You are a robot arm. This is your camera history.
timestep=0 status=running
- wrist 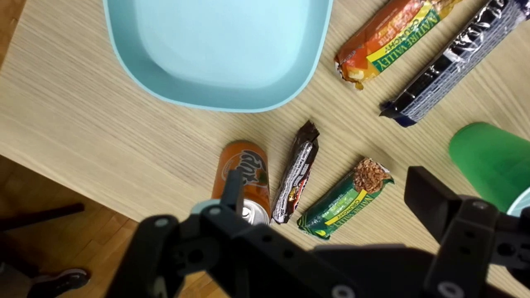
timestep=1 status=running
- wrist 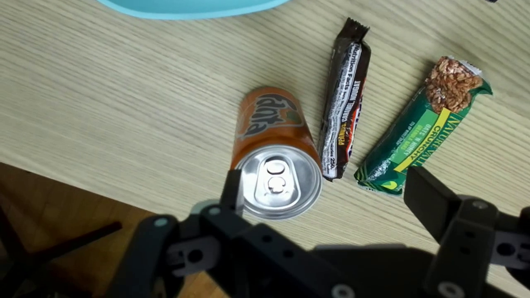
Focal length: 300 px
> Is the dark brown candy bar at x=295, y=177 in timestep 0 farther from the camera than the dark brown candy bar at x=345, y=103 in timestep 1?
yes
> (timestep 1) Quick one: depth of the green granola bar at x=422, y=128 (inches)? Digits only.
9.9
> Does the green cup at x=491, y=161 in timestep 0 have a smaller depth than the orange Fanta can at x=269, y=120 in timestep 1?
no
